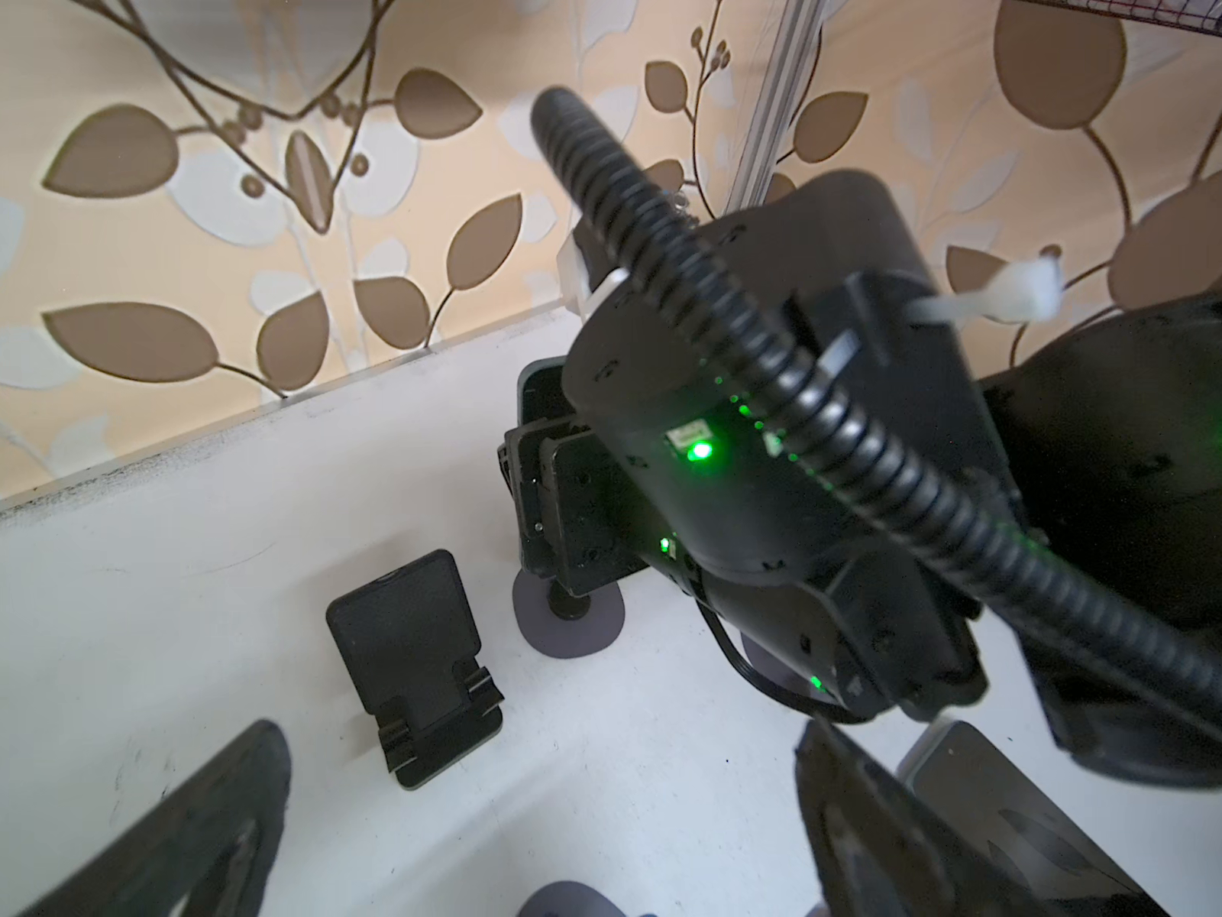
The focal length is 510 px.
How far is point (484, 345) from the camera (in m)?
0.581
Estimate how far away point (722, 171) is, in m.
0.718
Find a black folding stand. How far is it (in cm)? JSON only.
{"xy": [413, 659], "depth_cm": 27.7}
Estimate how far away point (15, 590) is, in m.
0.370
